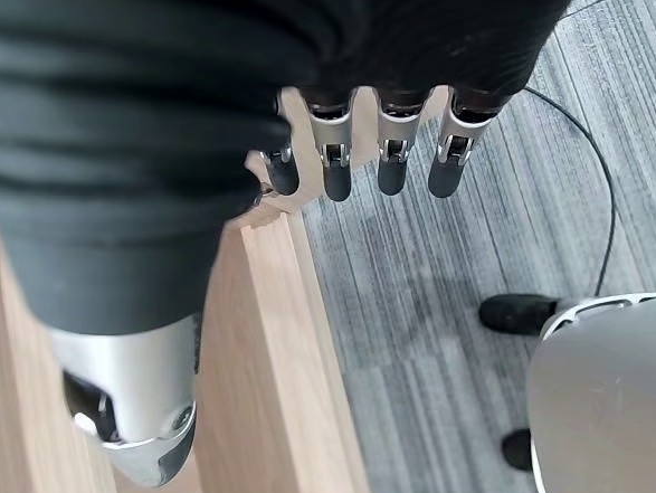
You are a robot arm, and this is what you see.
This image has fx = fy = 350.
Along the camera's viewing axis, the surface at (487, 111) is 4.8 inches out.
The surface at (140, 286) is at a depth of 2.4 inches.
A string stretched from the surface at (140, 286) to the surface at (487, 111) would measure 4.7 inches.
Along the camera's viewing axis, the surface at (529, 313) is 20.5 inches out.
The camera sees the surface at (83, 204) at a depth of 2.0 inches.
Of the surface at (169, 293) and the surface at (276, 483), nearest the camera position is the surface at (169, 293).
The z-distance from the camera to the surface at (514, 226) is 23.4 inches.
